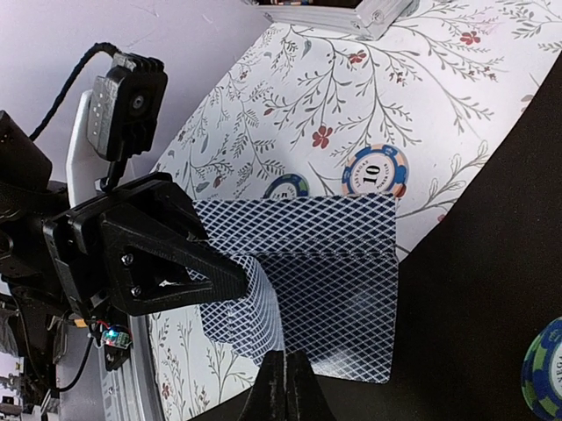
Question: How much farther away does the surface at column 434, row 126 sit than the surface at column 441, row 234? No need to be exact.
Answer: Around 2cm deeper.

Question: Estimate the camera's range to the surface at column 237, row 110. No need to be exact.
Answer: About 30cm.

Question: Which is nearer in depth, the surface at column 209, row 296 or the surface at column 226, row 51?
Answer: Closer: the surface at column 209, row 296

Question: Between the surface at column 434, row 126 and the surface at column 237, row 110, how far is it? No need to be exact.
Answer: I get 21cm.

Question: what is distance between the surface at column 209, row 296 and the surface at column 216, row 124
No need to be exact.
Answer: Close to 23cm.

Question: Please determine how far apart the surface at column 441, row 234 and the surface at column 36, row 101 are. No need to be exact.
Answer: 53cm

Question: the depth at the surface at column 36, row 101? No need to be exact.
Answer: Its depth is about 33cm.

